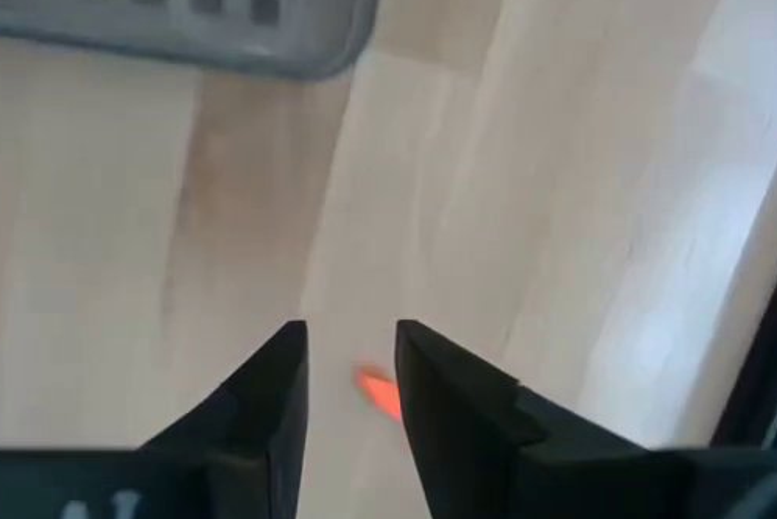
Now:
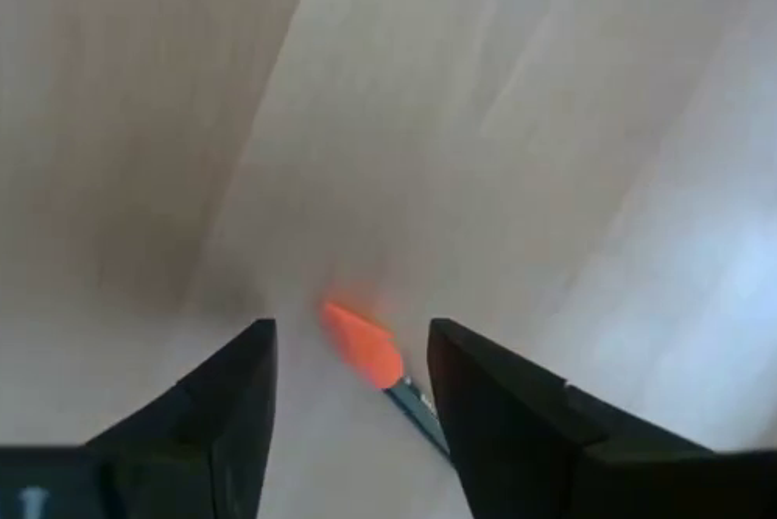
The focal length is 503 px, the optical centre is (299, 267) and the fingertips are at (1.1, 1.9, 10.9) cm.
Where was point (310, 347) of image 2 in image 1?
[351, 400]
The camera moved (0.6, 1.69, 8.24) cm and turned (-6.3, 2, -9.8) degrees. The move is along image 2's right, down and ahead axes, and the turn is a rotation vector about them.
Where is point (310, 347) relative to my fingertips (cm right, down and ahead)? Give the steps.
Same point in image 1: (351, 400)
Lens distortion: small, but the parallax is too slight for a reliable depth
Depth ≈ 12.0 cm
Right of the camera = (x - centre x) * depth / focal length = (310 - 299) * 12.0 / 503 = 0.3 cm
Down from the camera = (y - centre y) * depth / focal length = (347 - 267) * 12.0 / 503 = 1.9 cm
Offset = (right, down, depth) - fingertips = (0.3, 1.9, 12.0) - (1.1, 1.9, 10.9) = (-0.8, 0.0, 1.1) cm
Between the fingers? maybe
